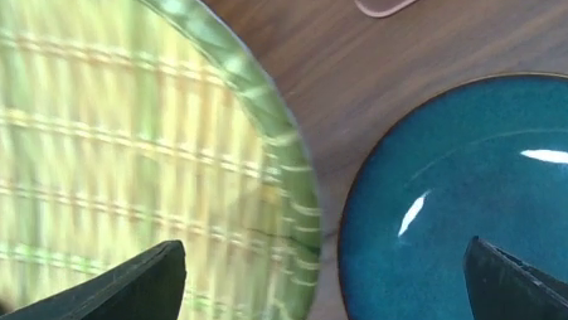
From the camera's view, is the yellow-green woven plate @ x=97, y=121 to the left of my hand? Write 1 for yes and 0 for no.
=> 1
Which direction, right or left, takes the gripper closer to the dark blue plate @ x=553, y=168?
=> Right.
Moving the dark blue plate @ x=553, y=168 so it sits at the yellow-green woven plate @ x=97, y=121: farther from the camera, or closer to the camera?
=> Closer.
